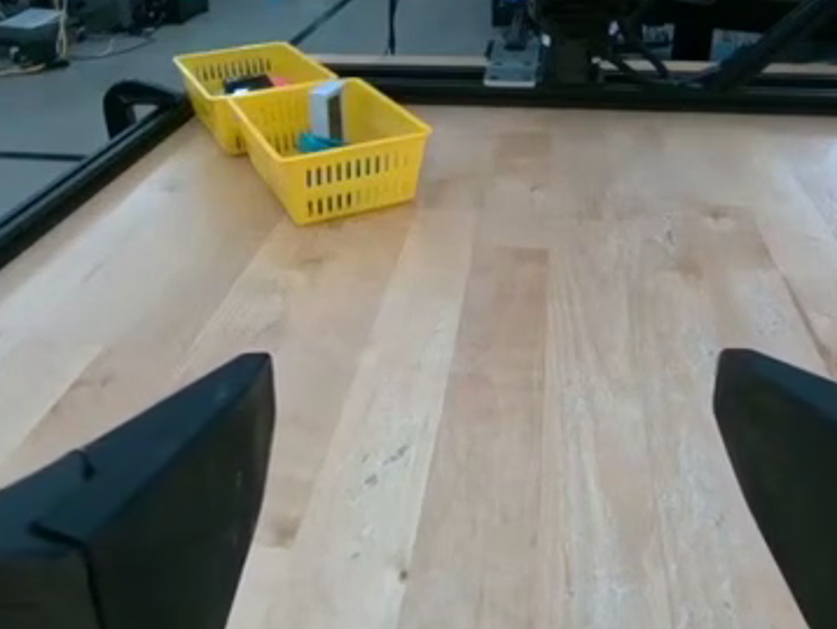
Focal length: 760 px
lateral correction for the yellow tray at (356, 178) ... left
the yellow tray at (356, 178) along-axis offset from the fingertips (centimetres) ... 40.9
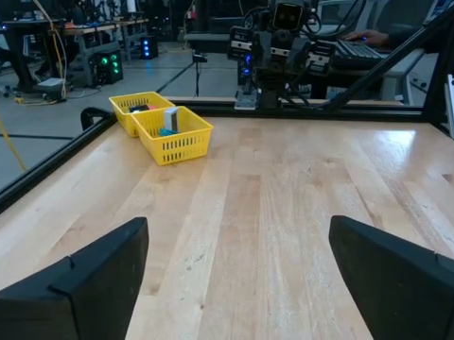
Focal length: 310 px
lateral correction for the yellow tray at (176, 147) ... left
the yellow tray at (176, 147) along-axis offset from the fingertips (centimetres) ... 40.3
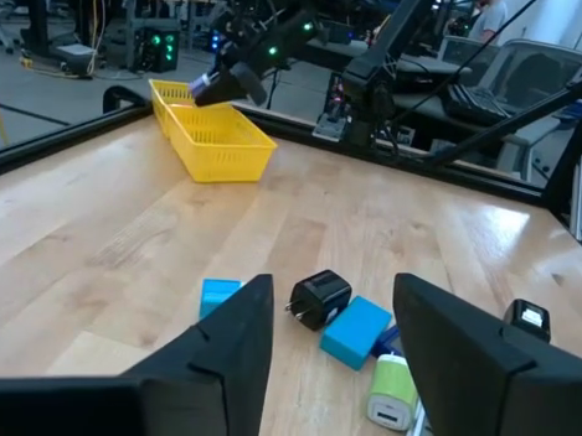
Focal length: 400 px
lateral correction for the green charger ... right
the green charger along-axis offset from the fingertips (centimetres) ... 9.5
